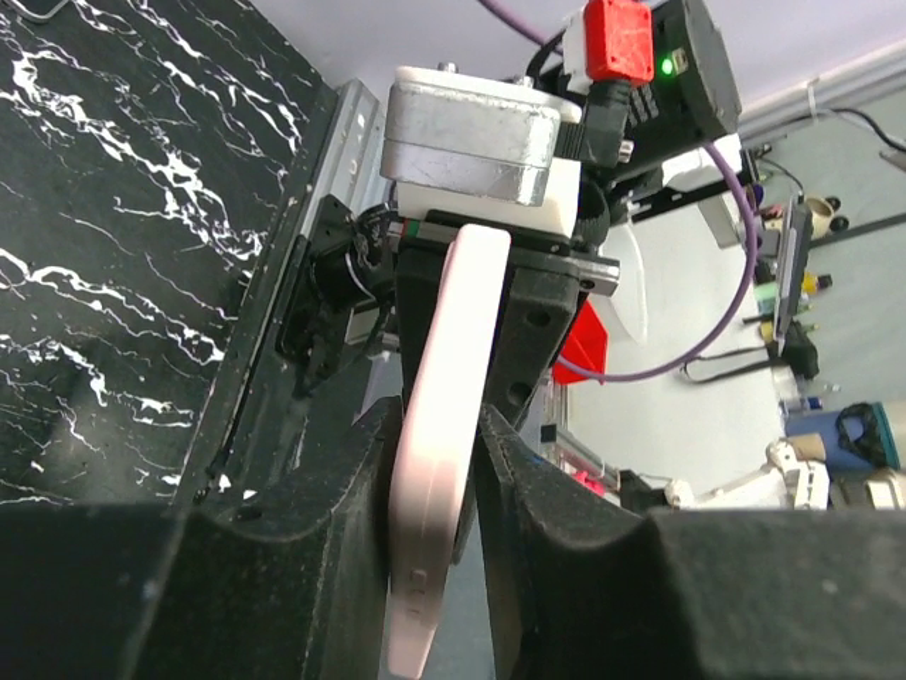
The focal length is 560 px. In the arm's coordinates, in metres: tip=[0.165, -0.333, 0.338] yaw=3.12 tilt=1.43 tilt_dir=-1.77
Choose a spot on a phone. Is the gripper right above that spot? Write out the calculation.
Phone: pixel (448, 388)
Spot straight below the gripper: (21, 520)
Gap right in the picture ≈ -0.030 m (as if seen from straight overhead; perspective puts the point's pixel right of the landing spot)
Gap up in the picture ≈ -0.010 m (as if seen from straight overhead; perspective puts the point's pixel above the landing spot)
Picture right, in the arm's axes = (cos(yaw), sin(yaw)) = (cos(3.12), sin(3.12)) = (-1.000, 0.022)
Picture up, in the arm's axes = (-sin(yaw), cos(yaw)) = (-0.022, -1.000)
Move = gap right × picture right + gap up × picture up = -0.030 × (-1.000, 0.022) + (-0.010) × (-0.022, -1.000) = (0.030, 0.009) m
Target = tip + move = (0.165, -0.333) + (0.030, 0.009) = (0.195, -0.324) m
Length of the move = √(0.030² + 0.009²) = 0.031 m
Lined up (within 0.02 m)? 0.031 ≥ 0.02, so no
